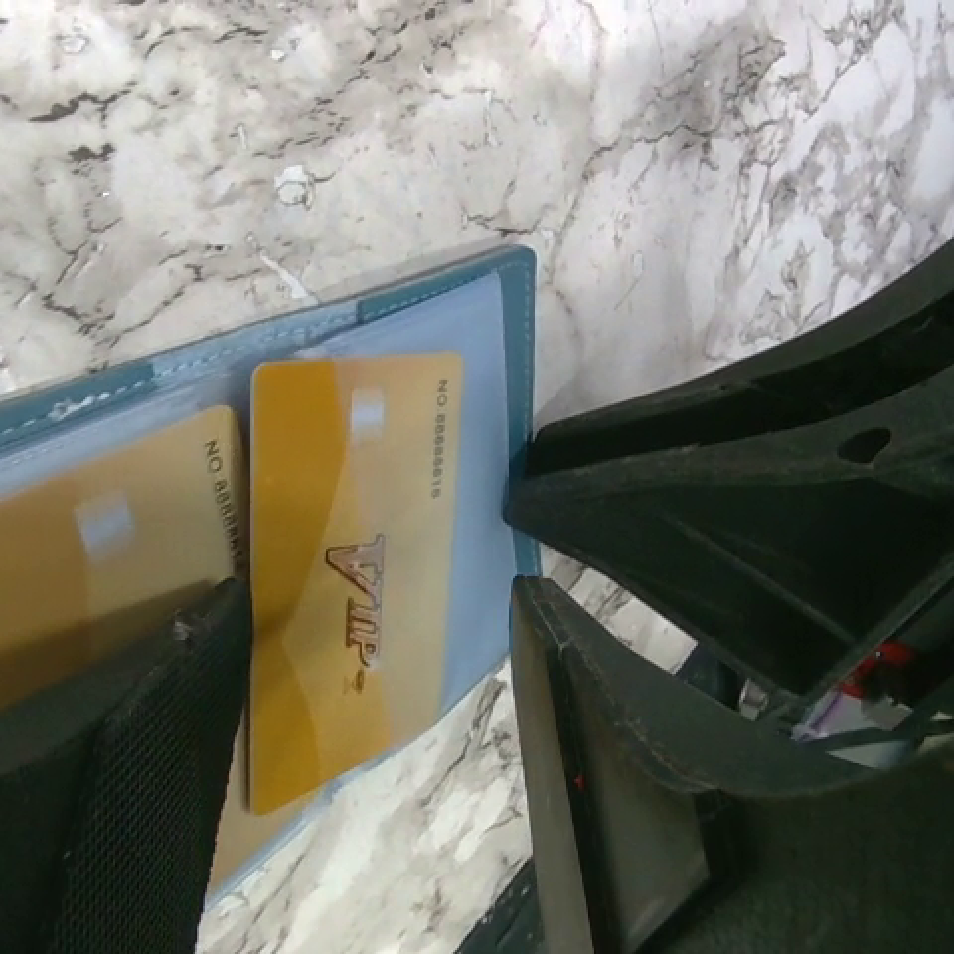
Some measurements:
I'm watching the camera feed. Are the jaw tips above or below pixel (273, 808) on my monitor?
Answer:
Above
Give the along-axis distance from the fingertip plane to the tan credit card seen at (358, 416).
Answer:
31 mm
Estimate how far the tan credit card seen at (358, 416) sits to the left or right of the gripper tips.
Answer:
Left by 4 mm
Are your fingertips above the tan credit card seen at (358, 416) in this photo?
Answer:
No
